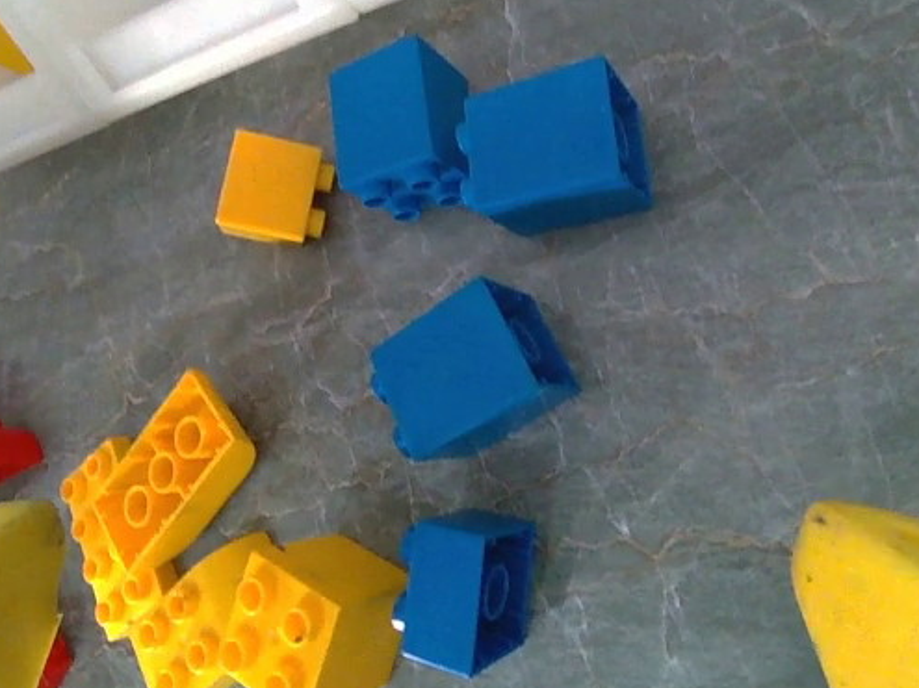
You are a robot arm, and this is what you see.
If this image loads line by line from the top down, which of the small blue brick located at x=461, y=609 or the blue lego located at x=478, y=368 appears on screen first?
the blue lego
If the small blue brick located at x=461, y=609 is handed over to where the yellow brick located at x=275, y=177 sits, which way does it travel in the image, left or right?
left
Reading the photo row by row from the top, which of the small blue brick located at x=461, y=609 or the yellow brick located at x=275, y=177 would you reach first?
the yellow brick
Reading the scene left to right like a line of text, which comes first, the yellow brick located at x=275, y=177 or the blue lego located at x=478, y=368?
the yellow brick
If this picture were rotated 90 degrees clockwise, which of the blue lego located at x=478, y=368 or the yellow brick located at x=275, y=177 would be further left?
the blue lego
